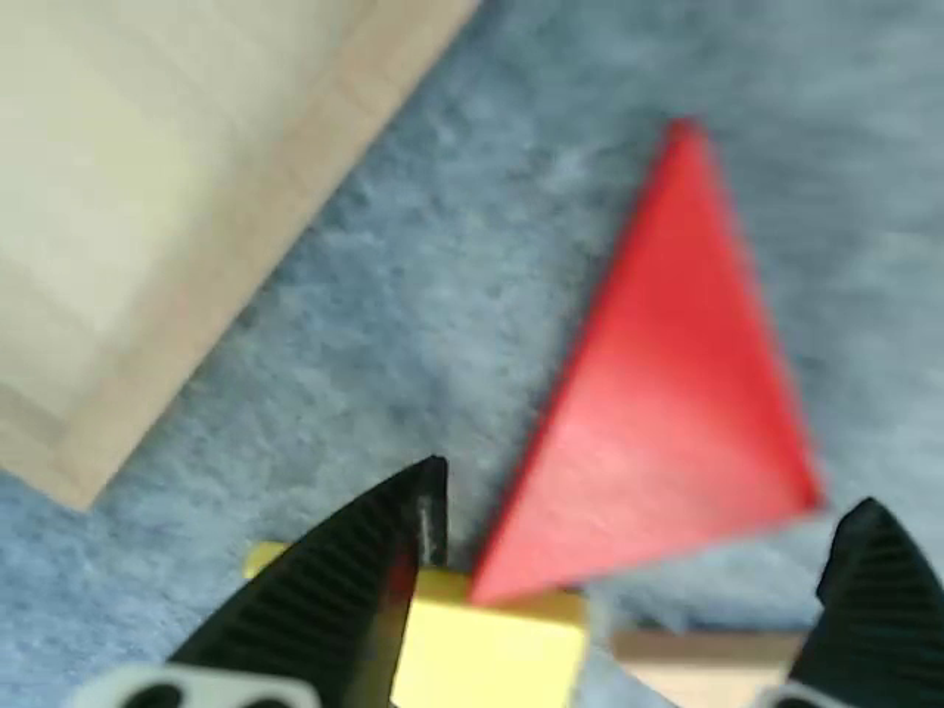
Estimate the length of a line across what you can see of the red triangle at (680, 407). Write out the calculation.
Physical span: about 4.4 cm
Edges: (570, 359), (815, 467)
Apparent span = sqrt((815 - 570)^2 + (467 - 359)^2) = 268 px
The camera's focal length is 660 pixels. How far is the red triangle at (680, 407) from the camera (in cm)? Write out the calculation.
Depth = focal length * physical span / apparent span = 660 * 4.4 / 268 = 10.8 cm
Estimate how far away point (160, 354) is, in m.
0.109
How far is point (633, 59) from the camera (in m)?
0.093
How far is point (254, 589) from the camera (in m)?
0.086
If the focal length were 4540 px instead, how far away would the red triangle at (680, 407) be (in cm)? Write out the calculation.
Depth = focal length * physical span / apparent span = 4540 * 4.4 / 268 = 74.5 cm
